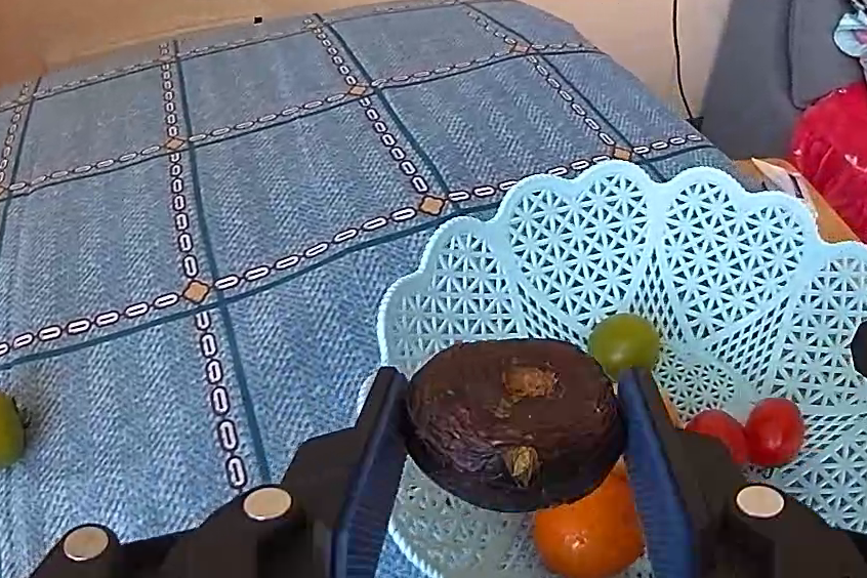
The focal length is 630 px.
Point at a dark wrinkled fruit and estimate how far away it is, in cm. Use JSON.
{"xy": [517, 425], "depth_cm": 10.3}
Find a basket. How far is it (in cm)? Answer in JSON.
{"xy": [755, 305], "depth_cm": 27.0}
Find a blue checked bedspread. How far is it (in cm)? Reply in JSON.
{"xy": [169, 241], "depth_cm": 29.2}
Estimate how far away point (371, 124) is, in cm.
37.9
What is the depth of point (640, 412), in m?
0.103
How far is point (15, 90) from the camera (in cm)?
38.9
